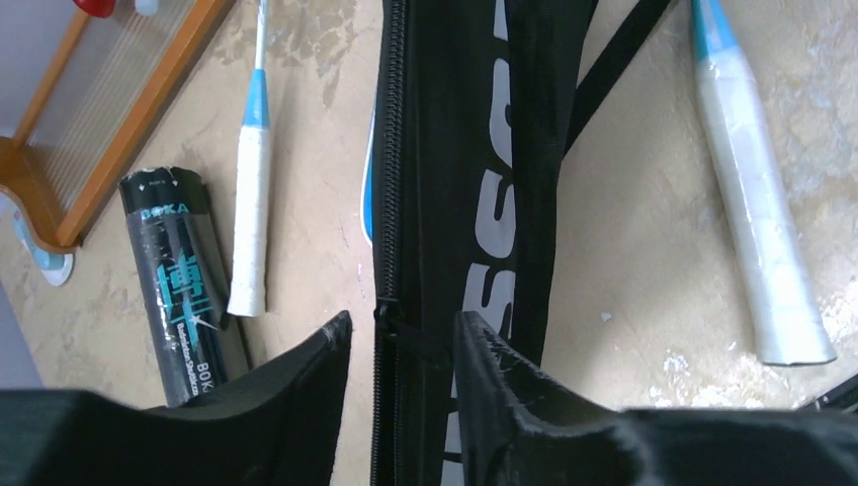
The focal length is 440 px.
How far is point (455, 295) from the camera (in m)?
0.172
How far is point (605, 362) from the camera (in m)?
0.270
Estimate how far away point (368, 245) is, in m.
0.344
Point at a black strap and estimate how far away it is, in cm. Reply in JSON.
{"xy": [638, 24], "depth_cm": 26.4}
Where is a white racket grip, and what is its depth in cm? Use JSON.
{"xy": [245, 306], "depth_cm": 36.5}
